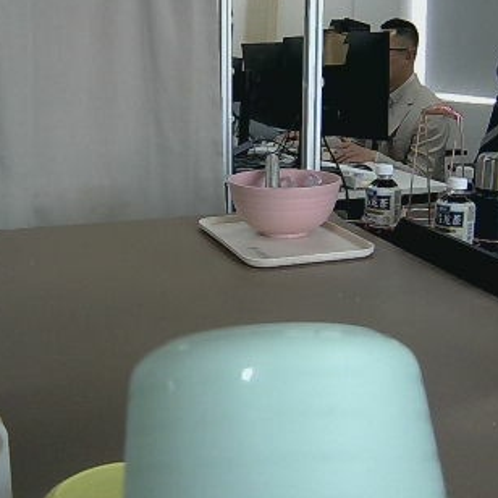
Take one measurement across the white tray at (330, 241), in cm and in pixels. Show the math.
Real span ~ 25.5 cm
Edges: (216, 238), (372, 249)
Apparent span = sqrt((372 - 216)**2 + (249 - 238)**2) = 156 px
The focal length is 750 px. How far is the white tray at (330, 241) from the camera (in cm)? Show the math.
Distance from the camera = focal length * real span / apparent span = 750 * 25.5 / 156 = 122.6 cm
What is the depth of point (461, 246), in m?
1.063
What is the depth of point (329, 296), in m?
0.985
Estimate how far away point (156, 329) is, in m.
0.879
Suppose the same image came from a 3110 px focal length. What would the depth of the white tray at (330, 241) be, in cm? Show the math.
Distance from the camera = focal length * real span / apparent span = 3110 * 25.5 / 156 = 508.4 cm
